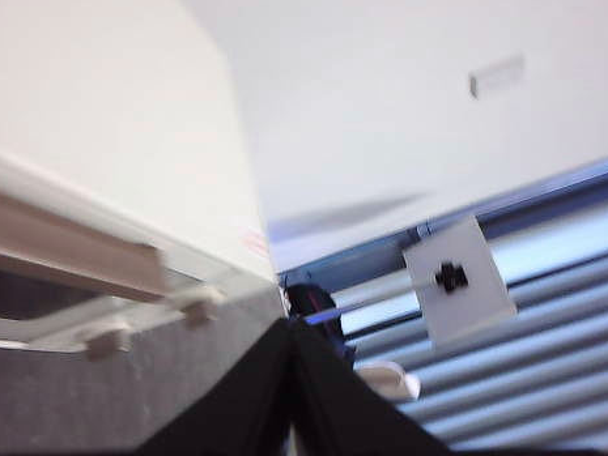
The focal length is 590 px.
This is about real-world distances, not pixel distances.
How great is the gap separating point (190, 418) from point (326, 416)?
0.065 feet

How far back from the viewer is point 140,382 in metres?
0.60

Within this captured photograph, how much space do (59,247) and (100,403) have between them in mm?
342

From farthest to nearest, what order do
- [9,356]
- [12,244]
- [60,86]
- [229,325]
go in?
[229,325] > [9,356] > [60,86] > [12,244]

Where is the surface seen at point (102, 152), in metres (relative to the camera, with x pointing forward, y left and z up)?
(0.251, 0.086, 0.032)

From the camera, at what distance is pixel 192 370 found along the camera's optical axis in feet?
2.33

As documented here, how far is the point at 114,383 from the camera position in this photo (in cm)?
55.4

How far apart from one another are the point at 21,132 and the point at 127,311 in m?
0.21

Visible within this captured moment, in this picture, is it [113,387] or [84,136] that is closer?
[84,136]

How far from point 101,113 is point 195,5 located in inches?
16.68

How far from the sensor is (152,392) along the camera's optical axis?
23.98 inches

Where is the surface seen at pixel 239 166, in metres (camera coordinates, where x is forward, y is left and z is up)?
(0.448, 0.049, 0.047)

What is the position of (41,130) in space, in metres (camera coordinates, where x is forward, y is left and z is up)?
(0.213, 0.095, 0.036)

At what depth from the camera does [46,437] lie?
451 millimetres

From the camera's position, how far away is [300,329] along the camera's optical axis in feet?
0.40

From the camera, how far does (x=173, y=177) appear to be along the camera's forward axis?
315 mm

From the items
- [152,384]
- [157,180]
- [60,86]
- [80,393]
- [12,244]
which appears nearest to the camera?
[12,244]

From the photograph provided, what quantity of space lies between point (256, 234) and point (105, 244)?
0.18 meters

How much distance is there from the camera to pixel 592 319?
2174mm

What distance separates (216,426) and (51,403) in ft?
1.44

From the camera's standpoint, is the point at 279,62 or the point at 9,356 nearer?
the point at 9,356

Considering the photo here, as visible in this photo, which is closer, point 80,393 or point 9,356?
point 9,356

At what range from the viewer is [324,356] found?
10.9 centimetres
